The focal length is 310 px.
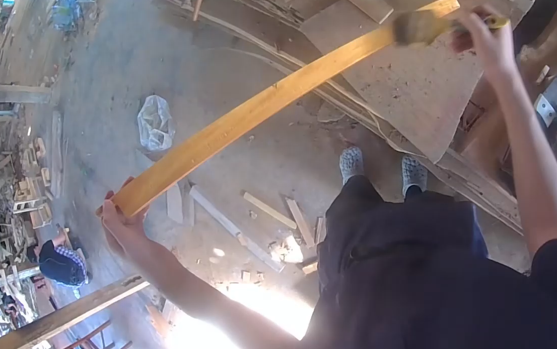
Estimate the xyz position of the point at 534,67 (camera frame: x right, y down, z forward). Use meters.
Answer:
(0.546, -0.231, 0.473)

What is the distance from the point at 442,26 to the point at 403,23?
0.074 meters

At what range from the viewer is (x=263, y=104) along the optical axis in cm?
42.7

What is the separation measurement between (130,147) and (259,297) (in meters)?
1.424

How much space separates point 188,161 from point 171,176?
3.1 centimetres

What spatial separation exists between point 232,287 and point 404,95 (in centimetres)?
168.5

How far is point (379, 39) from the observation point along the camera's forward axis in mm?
481

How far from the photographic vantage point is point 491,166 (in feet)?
1.786

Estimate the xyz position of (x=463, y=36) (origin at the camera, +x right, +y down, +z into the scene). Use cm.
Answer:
(28.4, -21.9, 38.9)

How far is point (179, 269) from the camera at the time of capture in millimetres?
403

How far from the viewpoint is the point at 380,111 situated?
2.166 ft

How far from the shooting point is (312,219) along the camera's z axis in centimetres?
162.4

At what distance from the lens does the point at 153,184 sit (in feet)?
1.287

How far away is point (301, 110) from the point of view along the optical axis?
63.08 inches

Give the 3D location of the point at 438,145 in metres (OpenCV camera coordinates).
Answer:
(0.346, -0.060, 0.609)

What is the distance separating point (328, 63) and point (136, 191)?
0.335 metres

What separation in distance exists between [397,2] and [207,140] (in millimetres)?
538

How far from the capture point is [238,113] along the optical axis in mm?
422
